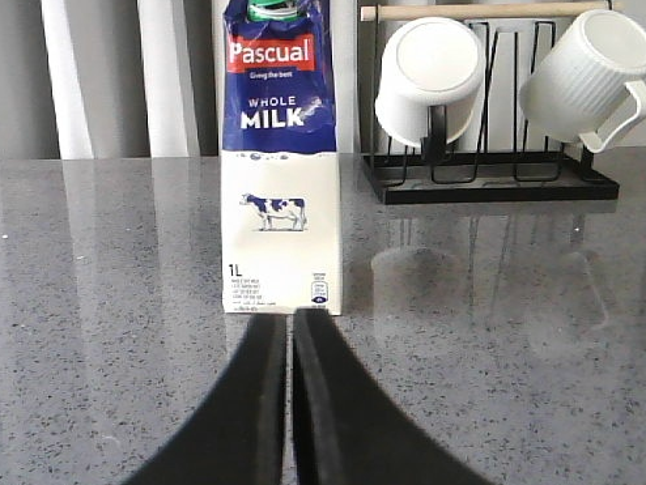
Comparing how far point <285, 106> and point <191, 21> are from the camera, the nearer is point <285, 106>.
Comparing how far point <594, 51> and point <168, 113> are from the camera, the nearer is point <594, 51>.
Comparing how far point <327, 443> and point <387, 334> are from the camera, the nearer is point <327, 443>.
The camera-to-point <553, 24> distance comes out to 630mm.
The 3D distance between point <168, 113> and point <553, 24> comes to 438mm.
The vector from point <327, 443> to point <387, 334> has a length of 323mm.
